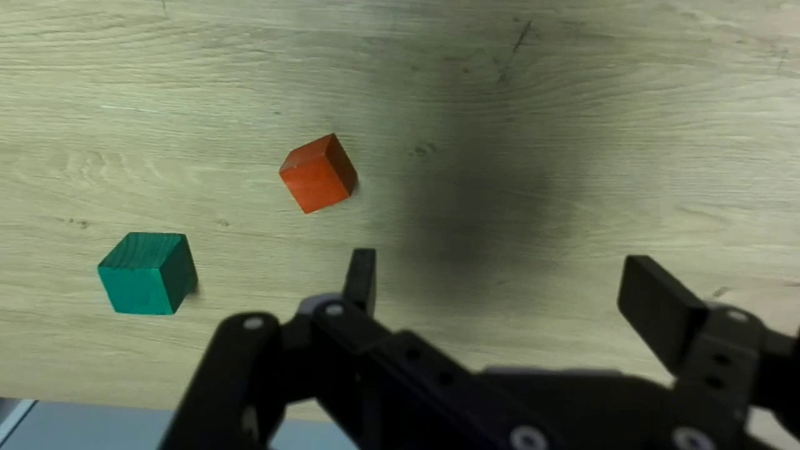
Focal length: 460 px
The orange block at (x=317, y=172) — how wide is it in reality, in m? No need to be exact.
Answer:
~0.05 meters
